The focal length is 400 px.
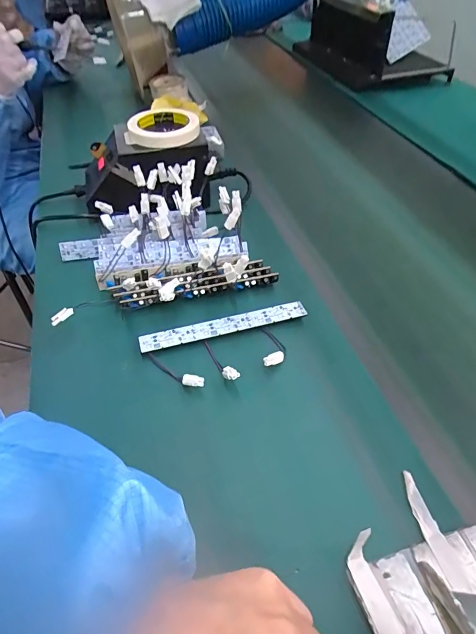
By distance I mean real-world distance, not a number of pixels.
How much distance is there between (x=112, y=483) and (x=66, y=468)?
47mm

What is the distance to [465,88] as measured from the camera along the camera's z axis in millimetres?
1055

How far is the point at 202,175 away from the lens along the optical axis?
598 millimetres

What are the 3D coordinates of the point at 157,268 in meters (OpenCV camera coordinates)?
(-0.101, -0.060, 0.504)

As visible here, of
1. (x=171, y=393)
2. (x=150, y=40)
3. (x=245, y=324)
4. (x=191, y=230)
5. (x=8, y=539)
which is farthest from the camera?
(x=150, y=40)

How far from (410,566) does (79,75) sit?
121.1 centimetres

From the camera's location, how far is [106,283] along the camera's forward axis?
48.9 centimetres

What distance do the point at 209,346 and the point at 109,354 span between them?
0.357 feet

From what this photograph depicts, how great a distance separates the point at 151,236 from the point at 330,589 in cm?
43.8

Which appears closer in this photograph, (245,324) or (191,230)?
(245,324)

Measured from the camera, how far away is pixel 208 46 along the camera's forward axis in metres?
0.934

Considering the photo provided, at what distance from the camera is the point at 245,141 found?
1.119m

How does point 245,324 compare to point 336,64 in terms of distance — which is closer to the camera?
point 245,324

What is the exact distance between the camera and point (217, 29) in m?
0.913

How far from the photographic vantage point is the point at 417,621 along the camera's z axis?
0.929 ft

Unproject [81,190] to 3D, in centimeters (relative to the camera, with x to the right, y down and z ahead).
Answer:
(-25.1, -20.2, 64.2)

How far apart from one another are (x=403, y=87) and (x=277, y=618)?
3.849 ft

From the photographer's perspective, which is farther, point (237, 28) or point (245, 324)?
point (237, 28)

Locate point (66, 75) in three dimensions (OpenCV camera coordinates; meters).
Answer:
(-0.432, -0.607, 1.017)

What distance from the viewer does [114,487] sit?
0.724ft

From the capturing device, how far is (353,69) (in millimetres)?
1062

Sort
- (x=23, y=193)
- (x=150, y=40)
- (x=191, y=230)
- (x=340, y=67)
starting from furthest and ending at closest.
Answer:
(x=340, y=67), (x=23, y=193), (x=150, y=40), (x=191, y=230)

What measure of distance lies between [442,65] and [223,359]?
1087 mm
